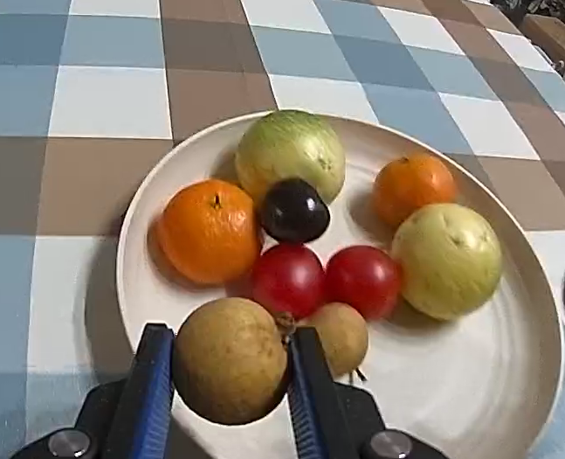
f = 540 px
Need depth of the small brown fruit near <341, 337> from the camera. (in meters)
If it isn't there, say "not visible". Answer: Approximately 0.19m.
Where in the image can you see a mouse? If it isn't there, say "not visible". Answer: not visible
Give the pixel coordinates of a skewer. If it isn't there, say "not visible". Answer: not visible
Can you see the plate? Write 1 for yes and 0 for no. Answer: 1
